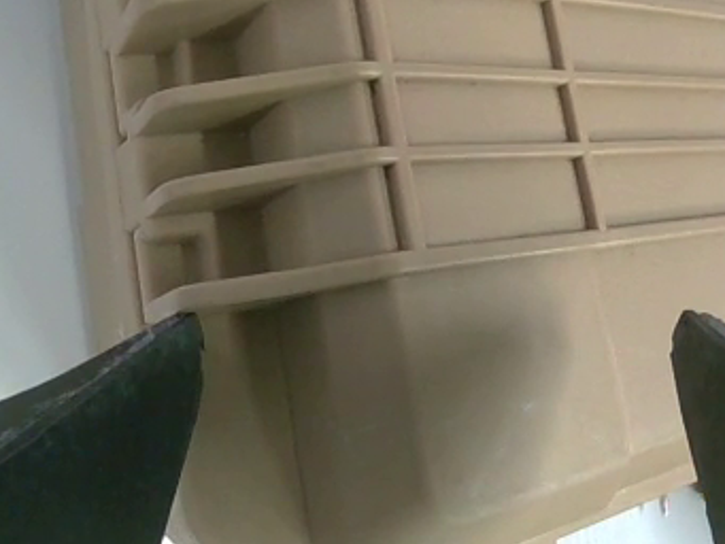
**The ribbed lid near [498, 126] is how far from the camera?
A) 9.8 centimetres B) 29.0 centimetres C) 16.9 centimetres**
C) 16.9 centimetres

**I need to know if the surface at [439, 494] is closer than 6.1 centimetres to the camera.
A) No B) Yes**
A) No

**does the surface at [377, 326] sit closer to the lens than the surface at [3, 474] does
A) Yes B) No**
B) No

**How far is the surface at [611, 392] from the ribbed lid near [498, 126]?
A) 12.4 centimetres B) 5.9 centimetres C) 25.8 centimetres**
B) 5.9 centimetres

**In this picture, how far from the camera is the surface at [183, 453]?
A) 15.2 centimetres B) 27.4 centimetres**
A) 15.2 centimetres

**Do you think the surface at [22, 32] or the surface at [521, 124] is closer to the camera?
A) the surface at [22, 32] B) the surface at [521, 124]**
B) the surface at [521, 124]

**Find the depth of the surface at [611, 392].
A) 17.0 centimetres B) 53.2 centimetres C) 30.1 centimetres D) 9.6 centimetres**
A) 17.0 centimetres

